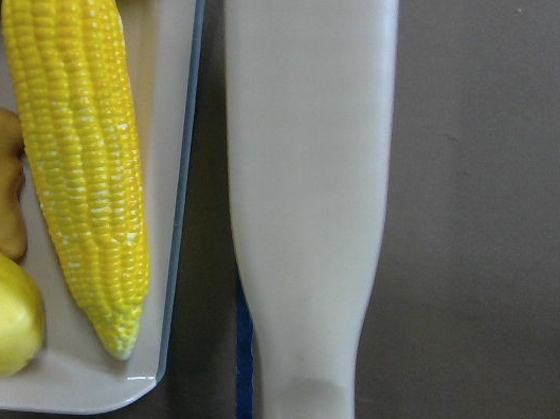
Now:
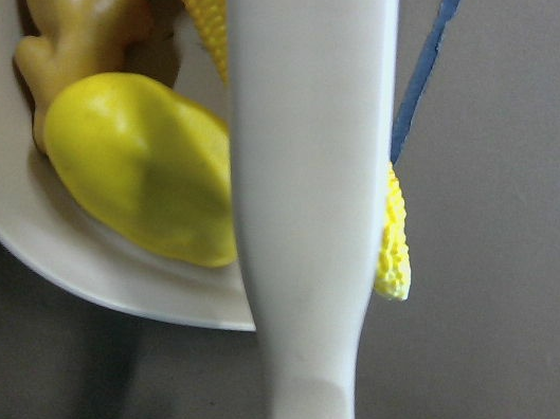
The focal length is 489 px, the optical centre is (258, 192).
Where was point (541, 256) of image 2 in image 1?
[434, 203]
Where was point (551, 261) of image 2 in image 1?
[446, 205]
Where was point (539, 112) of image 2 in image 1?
hidden
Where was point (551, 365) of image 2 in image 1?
[487, 306]
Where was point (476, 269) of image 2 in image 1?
hidden
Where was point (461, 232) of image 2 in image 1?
hidden
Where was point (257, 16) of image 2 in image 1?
moved
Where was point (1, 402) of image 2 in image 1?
out of view
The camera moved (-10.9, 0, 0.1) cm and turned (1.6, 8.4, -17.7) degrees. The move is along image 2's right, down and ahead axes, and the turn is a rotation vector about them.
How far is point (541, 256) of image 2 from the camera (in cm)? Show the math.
In image 1: (434, 203)
Lens distortion: small
Corrected for the turn = (434, 203) rotated by (-1.6, -8.4, 17.7) degrees = (345, 256)
Shift in x = 345 - 541 = -196 px
Pixels from centre = 345 - 258 = 87 px
Depth = (focal length * move right - pixels from centre * move ahead) / shift = (489 * (-10.9) - 87 * 0.1) / (-196) = (-5330.1 - 8.7) / (-196) = -5338.8 / (-196) = 27.2 cm
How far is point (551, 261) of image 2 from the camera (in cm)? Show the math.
In image 1: (446, 205)
Lens distortion: small
Corrected for the turn = (446, 205) rotated by (-1.6, -8.4, 17.7) degrees = (355, 261)
Shift in x = 355 - 551 = -196 px
Pixels from centre = 355 - 258 = 97 px
Depth = (focal length * move right - pixels from centre * move ahead) / shift = (489 * (-10.9) - 97 * 0.1) / (-196) = (-5330.1 - 9.7) / (-196) = -5339.8 / (-196) = 27.2 cm
